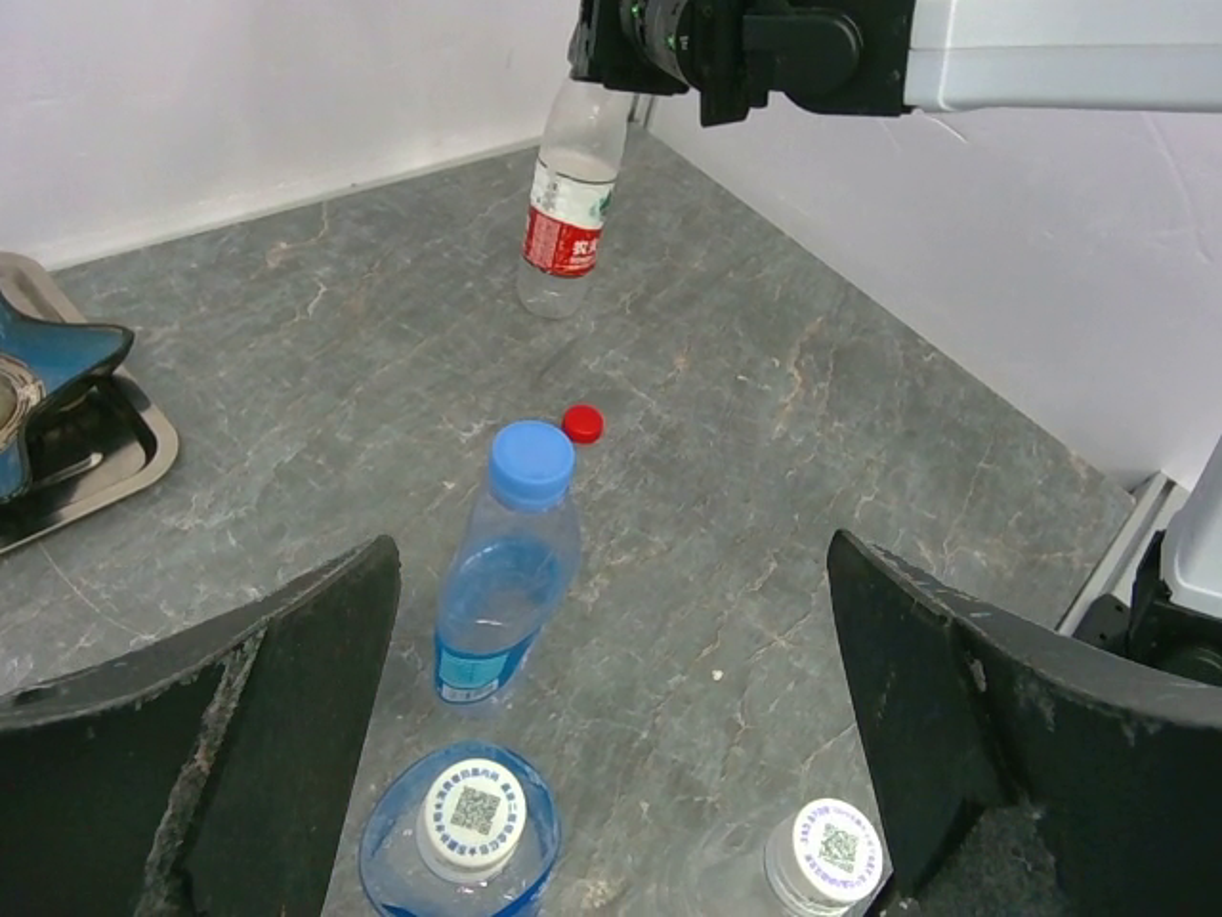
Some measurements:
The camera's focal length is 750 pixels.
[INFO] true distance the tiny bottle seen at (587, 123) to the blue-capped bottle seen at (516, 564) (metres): 0.36
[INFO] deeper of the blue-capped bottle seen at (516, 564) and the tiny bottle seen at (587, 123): tiny bottle
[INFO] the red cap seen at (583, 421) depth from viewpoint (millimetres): 586
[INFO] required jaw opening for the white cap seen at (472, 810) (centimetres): 3
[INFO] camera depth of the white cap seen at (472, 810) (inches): 8
